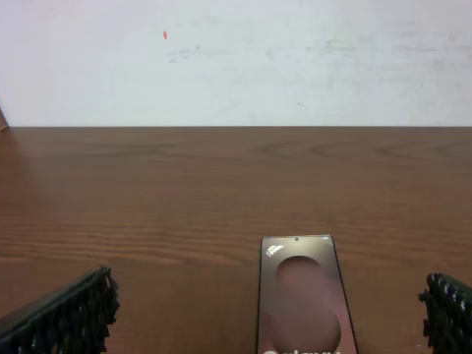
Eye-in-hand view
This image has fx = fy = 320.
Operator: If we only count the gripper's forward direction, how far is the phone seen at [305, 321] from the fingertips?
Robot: About 11.2 centimetres.
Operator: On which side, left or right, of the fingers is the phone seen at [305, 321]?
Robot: Right for the phone seen at [305, 321].
